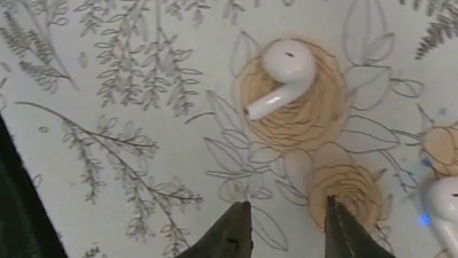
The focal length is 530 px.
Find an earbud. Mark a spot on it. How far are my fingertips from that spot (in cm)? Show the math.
Where the fingertips would meet: pixel (288, 213), depth ~ 14.9 cm
Earbud: pixel (287, 59), depth ~ 17.4 cm
Forward = object depth - fingertip depth = 17.4 - 14.9 = 2.5 cm
Right of the fingertips ~ 0.0 cm
Down from the fingertips ~ -4.8 cm
Distance = sqrt(forward**2 + right**2 + down**2) = sqrt(2.5**2 + 0.0**2 + (-4.8)**2) = 5.4 cm
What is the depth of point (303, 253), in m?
0.190
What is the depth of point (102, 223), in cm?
20.8
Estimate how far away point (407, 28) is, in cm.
17.3
